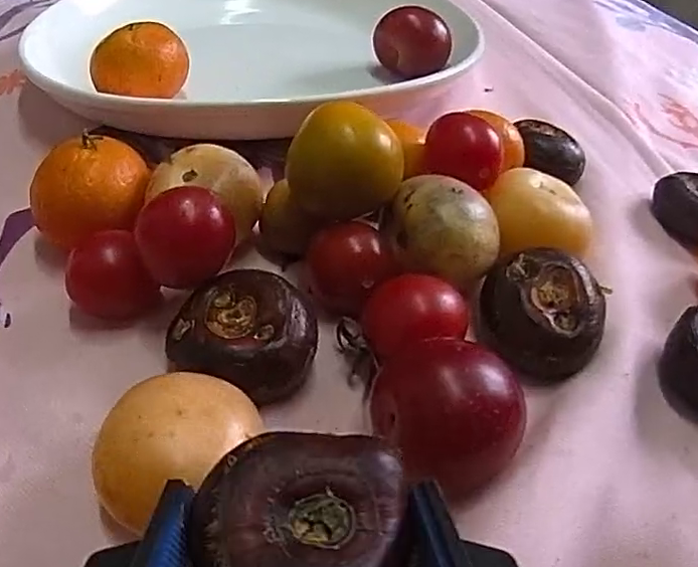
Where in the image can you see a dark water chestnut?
[302,553]

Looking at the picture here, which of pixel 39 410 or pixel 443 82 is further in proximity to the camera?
pixel 443 82

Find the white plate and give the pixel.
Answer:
(67, 79)

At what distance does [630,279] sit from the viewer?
222 millimetres

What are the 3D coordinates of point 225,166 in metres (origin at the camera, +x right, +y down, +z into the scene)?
(-0.042, -0.041, 0.208)

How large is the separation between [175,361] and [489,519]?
0.094m

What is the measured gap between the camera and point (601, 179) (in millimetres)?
280

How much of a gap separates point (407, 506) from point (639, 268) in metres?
0.167

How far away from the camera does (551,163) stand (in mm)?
260

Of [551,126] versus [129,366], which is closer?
[129,366]

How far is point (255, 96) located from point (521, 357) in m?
0.194

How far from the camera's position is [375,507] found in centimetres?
10.6

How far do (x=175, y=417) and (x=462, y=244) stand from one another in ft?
0.334

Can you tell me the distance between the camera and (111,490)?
0.414ft

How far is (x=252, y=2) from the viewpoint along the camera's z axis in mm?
404

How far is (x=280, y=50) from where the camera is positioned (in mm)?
350

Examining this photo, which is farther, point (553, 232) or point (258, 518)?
point (553, 232)

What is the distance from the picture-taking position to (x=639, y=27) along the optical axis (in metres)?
0.472

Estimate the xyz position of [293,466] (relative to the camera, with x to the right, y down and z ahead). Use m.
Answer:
(-0.010, 0.033, 0.109)
